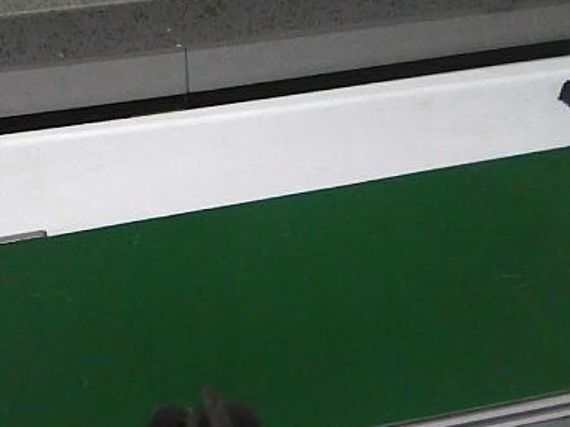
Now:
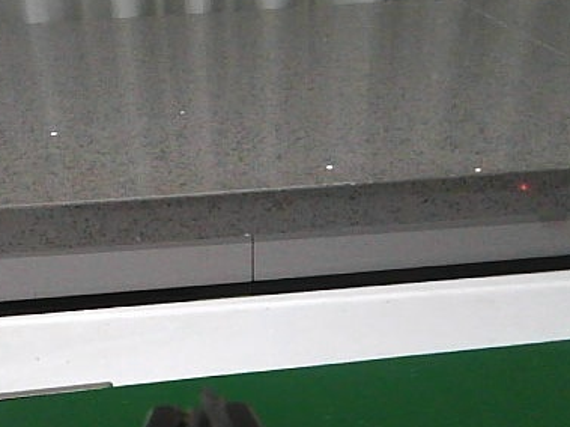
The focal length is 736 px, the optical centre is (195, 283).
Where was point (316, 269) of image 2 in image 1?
[254, 77]
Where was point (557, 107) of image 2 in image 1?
out of view
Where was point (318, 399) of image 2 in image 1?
[253, 238]
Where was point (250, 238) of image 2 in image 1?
[182, 48]
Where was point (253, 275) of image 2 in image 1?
[187, 87]
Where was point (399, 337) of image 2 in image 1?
[336, 150]
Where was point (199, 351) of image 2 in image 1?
[135, 175]
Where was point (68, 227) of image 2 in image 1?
out of view
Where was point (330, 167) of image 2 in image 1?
out of view
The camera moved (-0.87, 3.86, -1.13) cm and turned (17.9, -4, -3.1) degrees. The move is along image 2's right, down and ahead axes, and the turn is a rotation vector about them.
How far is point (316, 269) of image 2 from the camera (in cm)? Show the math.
Same point in image 1: (254, 77)
Lens distortion: small
Corrected for the turn = (254, 77) rotated by (-17.9, 4, 3.1) degrees = (308, 316)
Parallax in y = 316 − 269 = 47 px
Pixels from centre = 316 − 283 = 33 px
Depth = (focal length × move down − pixels from centre × move ahead) / parallax = (736 × 3.86 − 33 × (-1.13)) / 47 = (2840.96 − (-37.29)) / 47 = 2878.25 / 47 = 61.2 cm
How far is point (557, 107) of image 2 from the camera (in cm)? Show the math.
Same point in image 1: out of view, so can't triangulate
Estimated depth ≈ 67.3 cm
